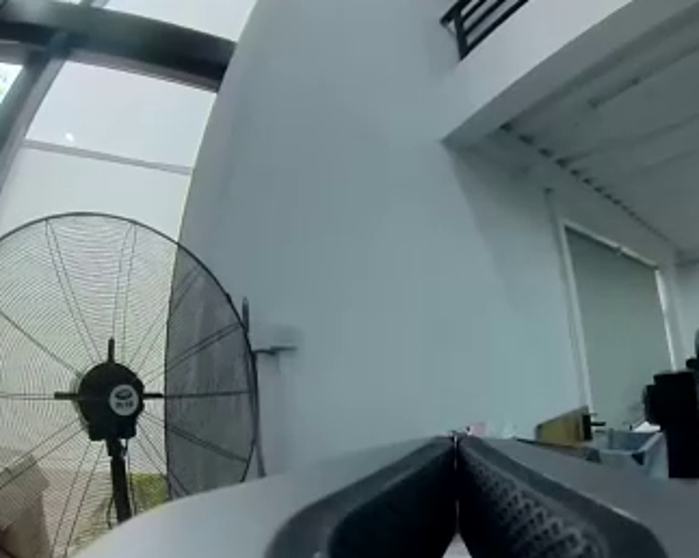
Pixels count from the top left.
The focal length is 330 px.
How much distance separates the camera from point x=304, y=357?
about 1.25 meters
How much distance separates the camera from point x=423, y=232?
about 1.66 meters
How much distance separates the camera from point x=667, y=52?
about 1.11 meters
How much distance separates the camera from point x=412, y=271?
about 1.56 meters
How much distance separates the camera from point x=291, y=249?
about 1.34 meters
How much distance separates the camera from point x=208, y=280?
about 1.18 meters
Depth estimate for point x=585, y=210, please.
about 2.65 meters
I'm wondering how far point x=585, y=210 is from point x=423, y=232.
about 2.24 meters
